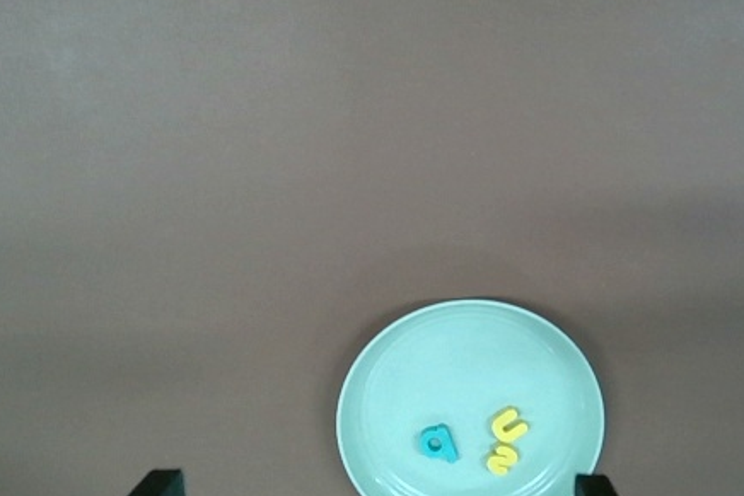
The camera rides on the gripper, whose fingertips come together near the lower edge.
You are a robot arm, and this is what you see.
- To center the gripper on the blue plate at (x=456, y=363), go left or right? Format: JSON
- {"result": "right"}
- The blue plate — how far ahead of the fingertips along the approach axis, in cm? Format: JSON
- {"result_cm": 32.9}
